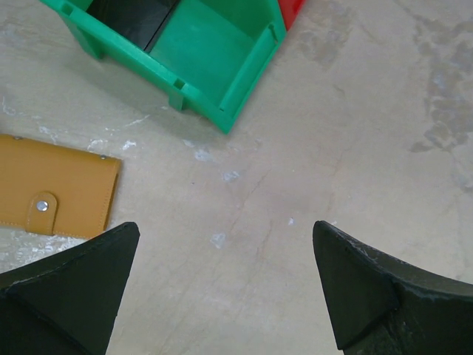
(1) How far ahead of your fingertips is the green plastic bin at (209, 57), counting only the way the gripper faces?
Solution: Close to 0.213 meters.
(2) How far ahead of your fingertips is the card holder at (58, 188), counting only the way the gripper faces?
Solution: Close to 0.084 meters.
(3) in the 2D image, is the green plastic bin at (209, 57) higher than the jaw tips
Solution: Yep.
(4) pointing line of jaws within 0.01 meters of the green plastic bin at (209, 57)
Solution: Nope.
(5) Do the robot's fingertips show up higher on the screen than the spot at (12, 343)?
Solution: Yep.
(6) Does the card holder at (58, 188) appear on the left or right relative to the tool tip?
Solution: Going by the photo, left.
